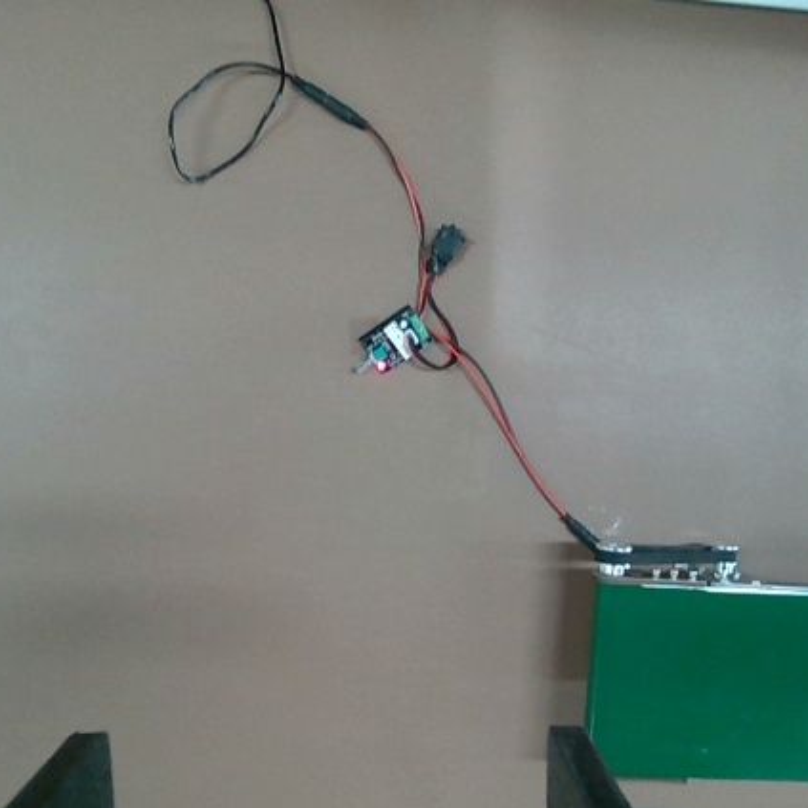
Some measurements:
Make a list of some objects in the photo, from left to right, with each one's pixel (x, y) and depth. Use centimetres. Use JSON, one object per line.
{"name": "black connector", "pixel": [342, 111], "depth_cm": 58.1}
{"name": "small circuit board", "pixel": [390, 344], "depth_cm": 59.1}
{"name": "black connector", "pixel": [449, 241], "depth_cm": 58.5}
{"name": "black connector", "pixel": [617, 560], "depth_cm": 55.3}

